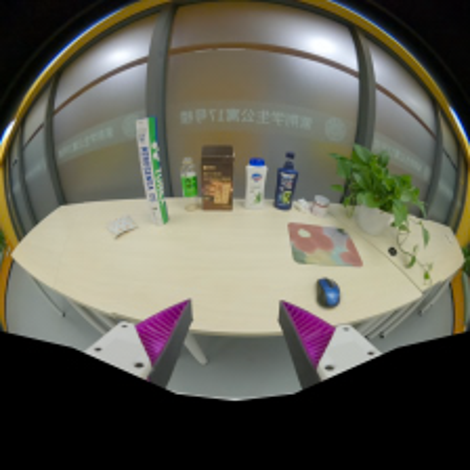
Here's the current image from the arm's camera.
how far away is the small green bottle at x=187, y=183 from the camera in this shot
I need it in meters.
The z-distance from the camera to the small green bottle at x=187, y=183 is 0.652 meters.
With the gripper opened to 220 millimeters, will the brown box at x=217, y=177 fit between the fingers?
Yes.
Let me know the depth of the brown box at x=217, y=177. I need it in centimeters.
In camera coordinates, the brown box at x=217, y=177 has a depth of 63.9 centimeters.
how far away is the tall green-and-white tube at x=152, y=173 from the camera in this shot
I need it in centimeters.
Seen from the camera, the tall green-and-white tube at x=152, y=173 lies at a depth of 51.5 centimeters.
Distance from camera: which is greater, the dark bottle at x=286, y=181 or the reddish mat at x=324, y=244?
Between the reddish mat at x=324, y=244 and the dark bottle at x=286, y=181, the one that lies farther from the camera is the dark bottle.
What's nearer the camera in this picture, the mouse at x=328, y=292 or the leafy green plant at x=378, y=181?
In the comparison between the mouse at x=328, y=292 and the leafy green plant at x=378, y=181, the closer to the camera is the mouse.
